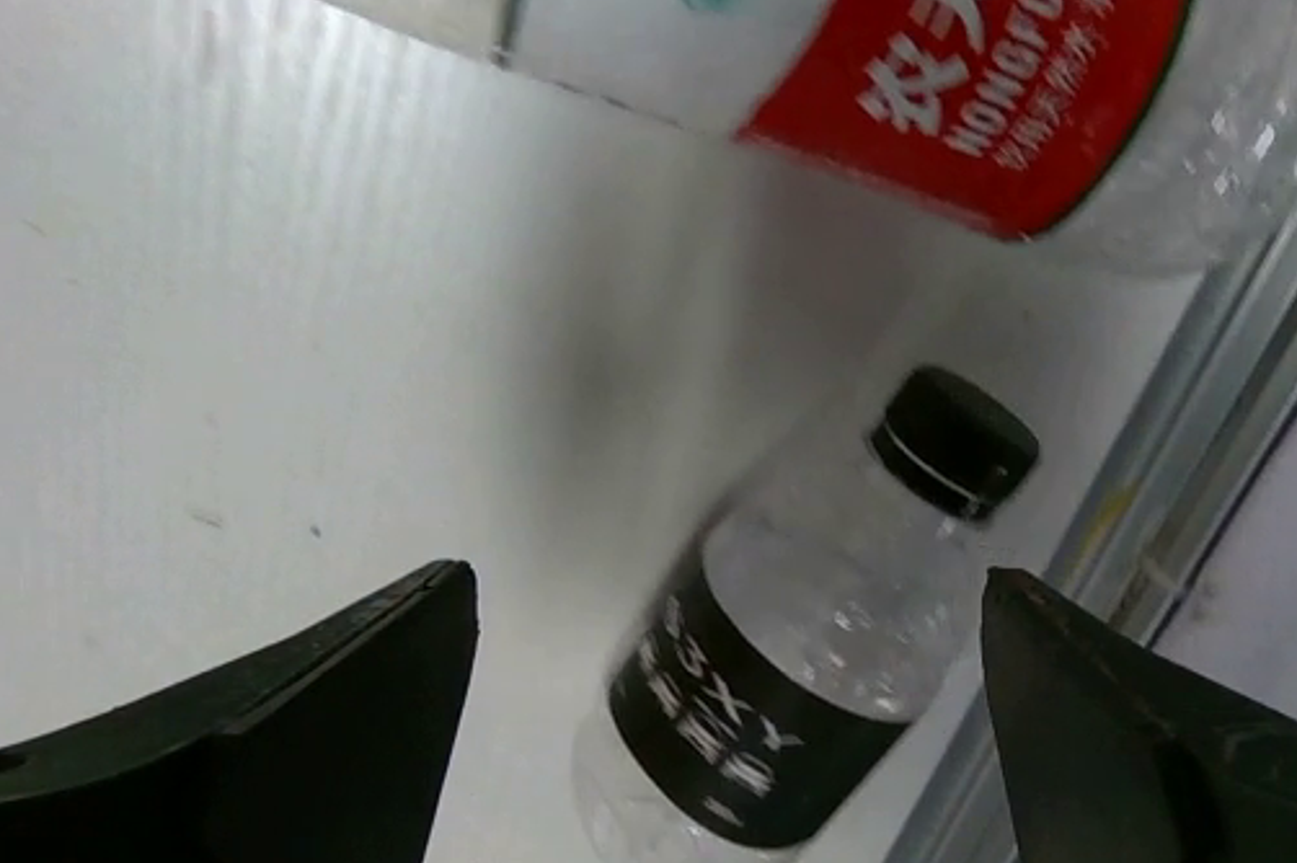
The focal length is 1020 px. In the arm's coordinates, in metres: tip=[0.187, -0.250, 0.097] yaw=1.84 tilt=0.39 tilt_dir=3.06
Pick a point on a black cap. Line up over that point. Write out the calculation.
Black cap: pixel (949, 440)
Going straight down, the gripper lands at: (684, 359)
Gap right in the picture ≈ 0.050 m
Gap up in the picture ≈ -0.006 m
Picture right, in the arm's axes = (cos(yaw), sin(yaw)) = (cos(1.84), sin(1.84)) = (-0.266, 0.964)
Picture up, in the arm's axes = (-sin(yaw), cos(yaw)) = (-0.964, -0.266)
Move = gap right × picture right + gap up × picture up = 0.050 × (-0.266, 0.964) + (-0.006) × (-0.964, -0.266) = (-0.008, 0.050) m
New position = tip + move = (0.187, -0.250) + (-0.008, 0.050) = (0.179, -0.200) m
Length of the move = √((-0.008)² + 0.050²) = 0.051 m
Lined up before the move (within 0.02 m)? 0.051 ≥ 0.02, so no
